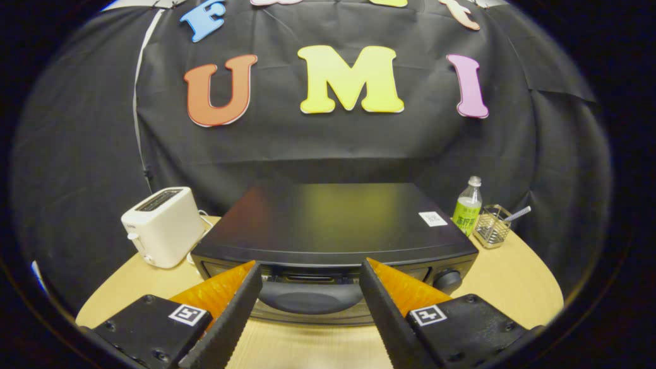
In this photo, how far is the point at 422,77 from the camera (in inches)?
22.97

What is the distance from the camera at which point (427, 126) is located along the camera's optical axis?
61.4cm

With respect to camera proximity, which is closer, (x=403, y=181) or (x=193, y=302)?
(x=193, y=302)

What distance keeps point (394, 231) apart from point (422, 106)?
1.907ft

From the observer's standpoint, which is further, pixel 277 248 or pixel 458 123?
pixel 458 123

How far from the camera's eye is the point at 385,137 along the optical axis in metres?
0.634

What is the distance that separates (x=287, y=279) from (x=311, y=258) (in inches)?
1.35

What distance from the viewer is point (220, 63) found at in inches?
22.39

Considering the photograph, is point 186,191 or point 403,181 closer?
point 186,191

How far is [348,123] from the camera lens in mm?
632

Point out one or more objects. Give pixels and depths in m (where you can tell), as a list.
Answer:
- door handle (309,298): 0.149 m
- closed oven (339,233): 0.222 m
- wooden table (511,282)

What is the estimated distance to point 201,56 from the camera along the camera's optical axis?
1.804 feet

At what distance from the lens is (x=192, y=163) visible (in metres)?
0.644

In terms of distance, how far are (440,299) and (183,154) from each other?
2.761ft

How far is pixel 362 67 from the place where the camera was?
0.593m

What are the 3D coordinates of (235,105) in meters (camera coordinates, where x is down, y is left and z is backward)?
(-0.314, 0.312, -0.610)

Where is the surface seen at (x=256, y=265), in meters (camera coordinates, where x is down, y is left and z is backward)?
(0.068, 0.051, -0.133)

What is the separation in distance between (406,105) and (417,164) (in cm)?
22.9
